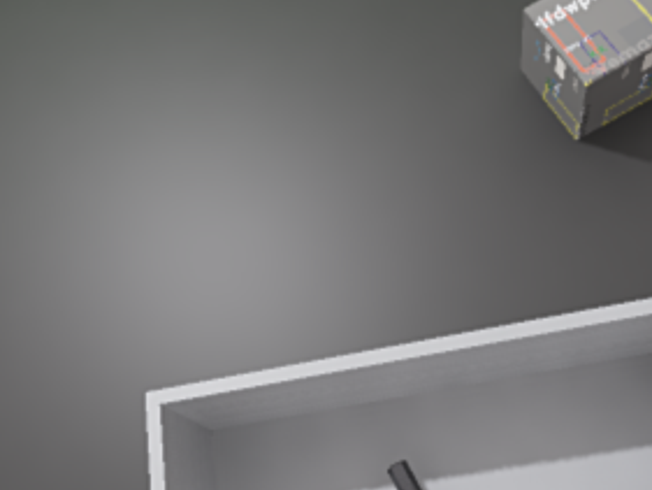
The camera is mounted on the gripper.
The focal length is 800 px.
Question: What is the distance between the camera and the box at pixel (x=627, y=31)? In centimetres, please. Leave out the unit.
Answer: 31.9

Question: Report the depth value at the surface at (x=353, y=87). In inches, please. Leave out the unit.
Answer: 15.2

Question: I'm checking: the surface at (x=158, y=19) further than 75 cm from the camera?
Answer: No

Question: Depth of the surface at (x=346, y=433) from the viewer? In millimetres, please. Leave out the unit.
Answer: 320

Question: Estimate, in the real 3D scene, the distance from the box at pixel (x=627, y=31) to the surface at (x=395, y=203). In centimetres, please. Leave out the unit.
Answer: 11.4

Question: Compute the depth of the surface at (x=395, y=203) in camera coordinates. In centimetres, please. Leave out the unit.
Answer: 35.9

